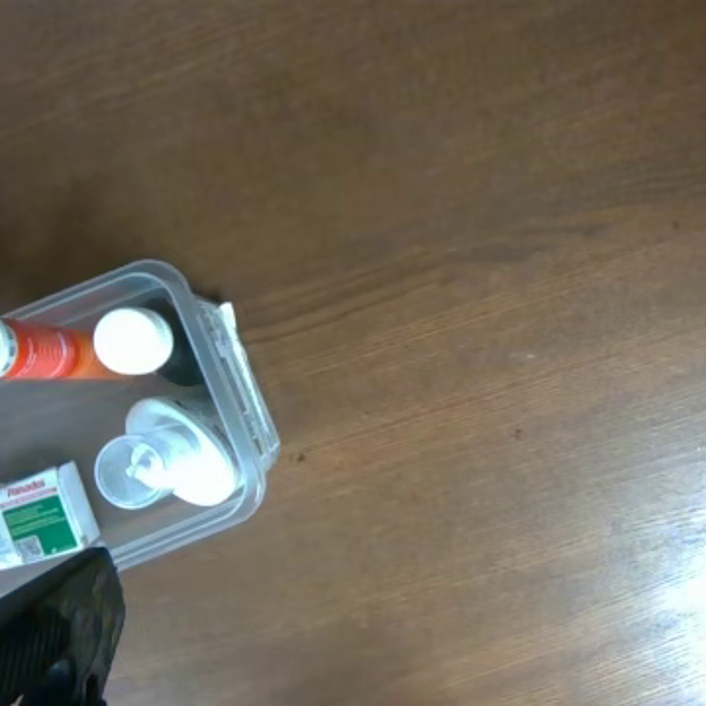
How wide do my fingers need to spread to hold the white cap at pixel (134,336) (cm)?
3.3 cm
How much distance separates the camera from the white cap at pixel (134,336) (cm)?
28.2 cm
